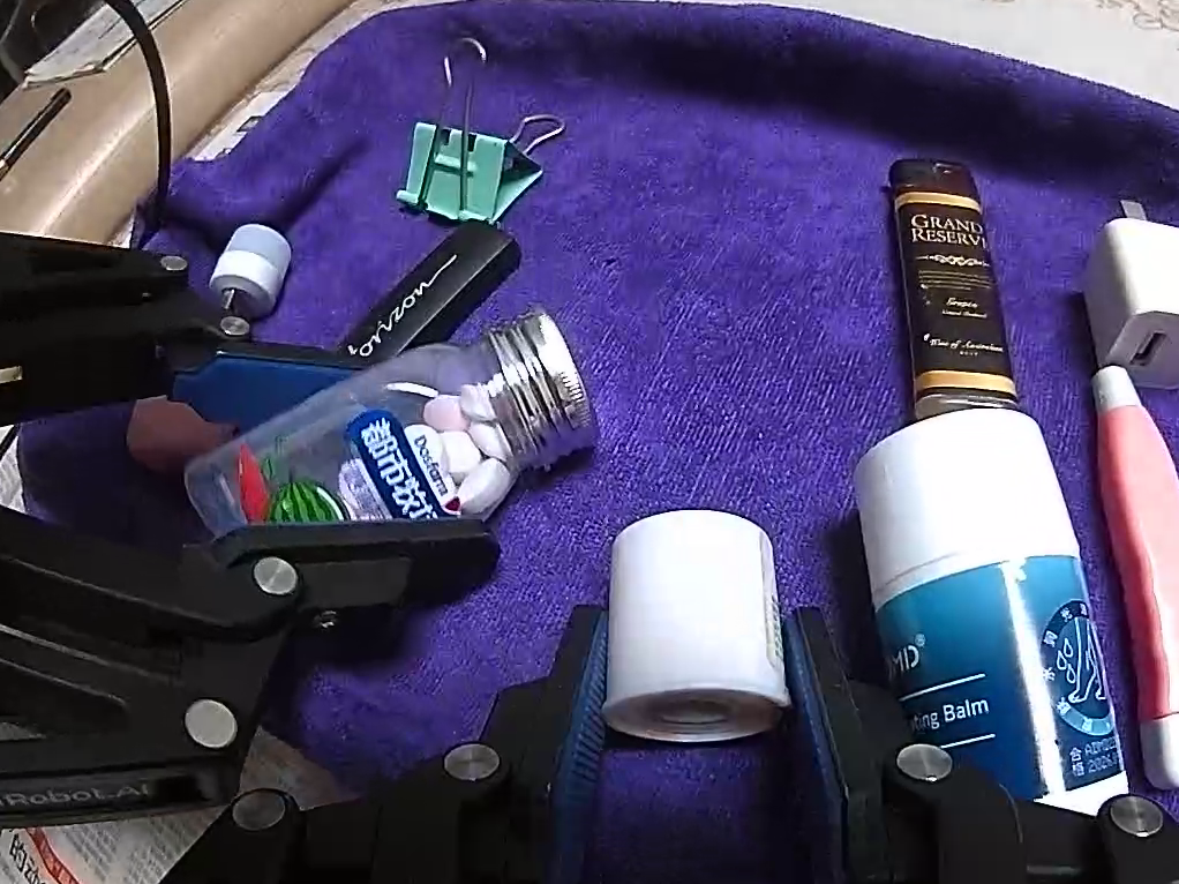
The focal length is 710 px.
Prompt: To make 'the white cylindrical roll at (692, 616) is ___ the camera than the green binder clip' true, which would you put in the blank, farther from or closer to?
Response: Closer to.

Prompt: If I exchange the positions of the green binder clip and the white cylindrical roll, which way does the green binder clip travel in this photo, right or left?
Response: Right.

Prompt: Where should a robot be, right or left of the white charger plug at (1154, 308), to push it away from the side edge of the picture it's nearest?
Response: Right.

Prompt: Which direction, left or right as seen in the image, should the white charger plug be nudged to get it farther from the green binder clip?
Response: Right.

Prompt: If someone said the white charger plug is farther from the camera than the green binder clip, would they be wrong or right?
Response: Wrong.

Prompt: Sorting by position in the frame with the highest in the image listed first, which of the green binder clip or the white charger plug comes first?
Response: The green binder clip.

